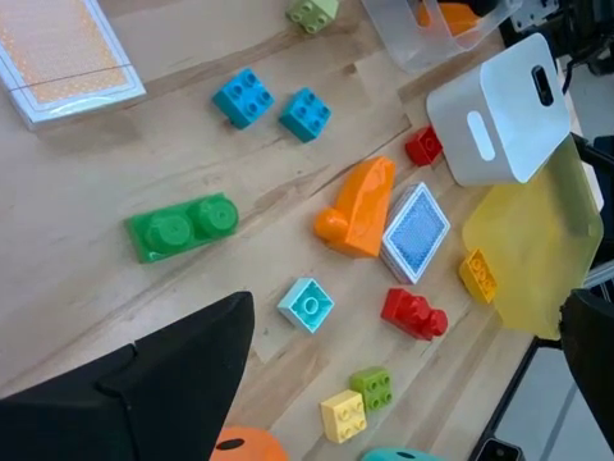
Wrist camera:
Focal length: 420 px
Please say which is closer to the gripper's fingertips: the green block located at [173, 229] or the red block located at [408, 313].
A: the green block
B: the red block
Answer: A
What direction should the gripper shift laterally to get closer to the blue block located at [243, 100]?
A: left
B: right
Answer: A
